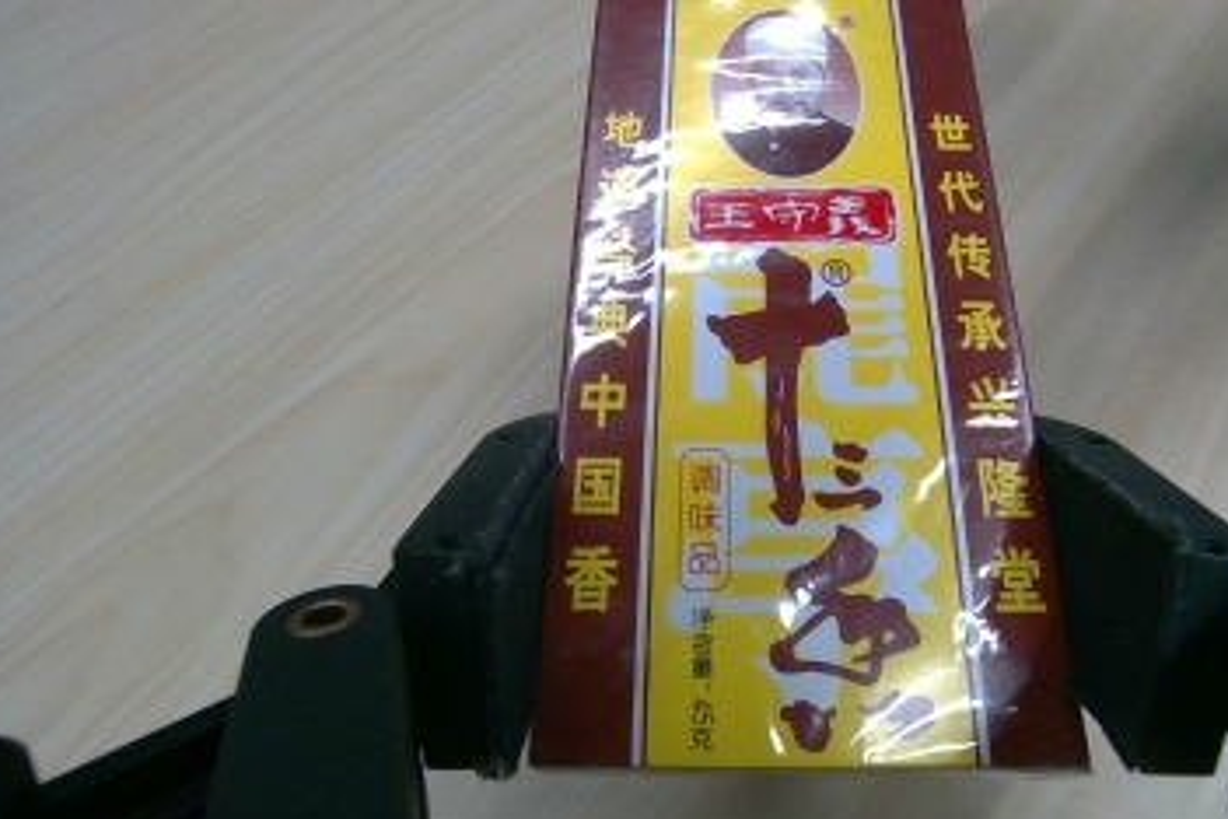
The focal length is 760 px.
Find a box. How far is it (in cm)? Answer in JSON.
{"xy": [802, 621], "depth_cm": 7.4}
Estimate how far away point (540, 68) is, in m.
0.245
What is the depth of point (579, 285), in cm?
8.9
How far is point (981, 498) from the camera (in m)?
0.079
